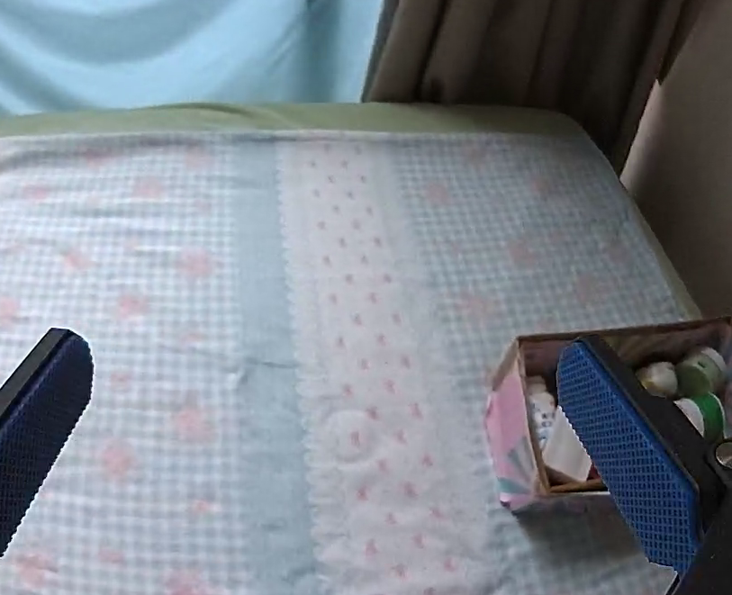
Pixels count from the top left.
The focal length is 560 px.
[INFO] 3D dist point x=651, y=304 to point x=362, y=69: 75.4 cm
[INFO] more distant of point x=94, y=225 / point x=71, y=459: Point x=94, y=225
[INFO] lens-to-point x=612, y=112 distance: 99.9 cm
